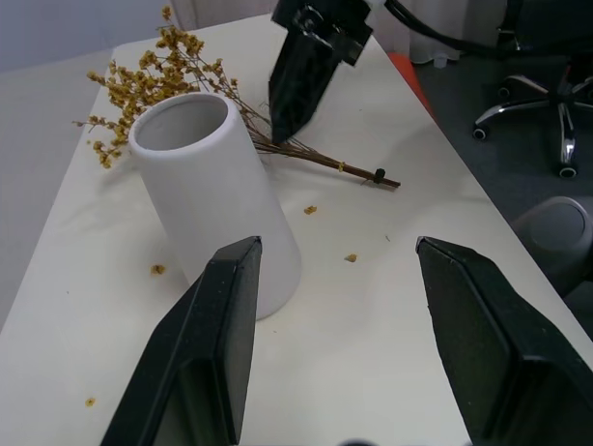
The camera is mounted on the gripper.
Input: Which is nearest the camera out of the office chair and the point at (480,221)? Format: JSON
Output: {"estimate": "point at (480,221)"}
